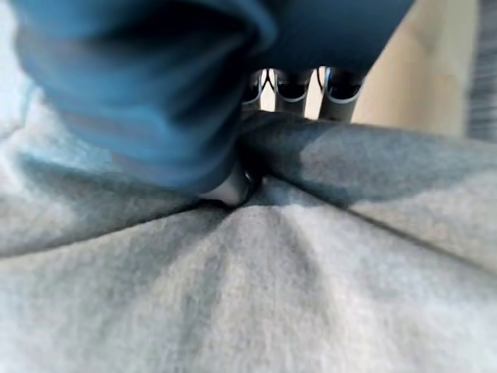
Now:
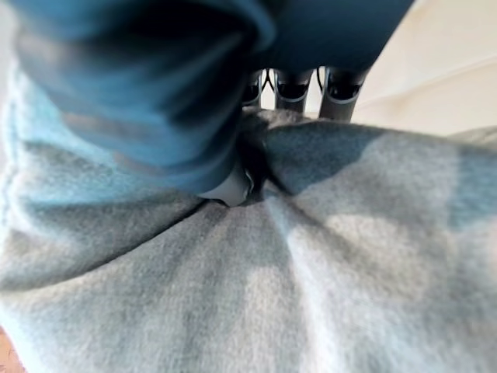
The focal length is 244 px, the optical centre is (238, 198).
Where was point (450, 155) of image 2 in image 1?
moved
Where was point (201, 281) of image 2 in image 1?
moved
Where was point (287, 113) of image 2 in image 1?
on the gripper
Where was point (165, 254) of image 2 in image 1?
moved
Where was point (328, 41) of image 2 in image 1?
on the gripper
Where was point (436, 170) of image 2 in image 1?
moved
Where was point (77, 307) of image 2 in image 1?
moved
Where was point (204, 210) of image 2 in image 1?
moved
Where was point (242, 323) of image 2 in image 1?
moved
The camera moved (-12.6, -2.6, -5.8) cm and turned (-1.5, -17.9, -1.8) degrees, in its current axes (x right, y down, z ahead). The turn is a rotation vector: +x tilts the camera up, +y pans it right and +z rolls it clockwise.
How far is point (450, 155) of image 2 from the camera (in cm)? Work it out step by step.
In image 1: it moved, so can't triangulate
Depth ≈ 6.7 cm
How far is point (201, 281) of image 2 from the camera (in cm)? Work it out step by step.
In image 1: it moved, so can't triangulate
Depth ≈ 8.7 cm
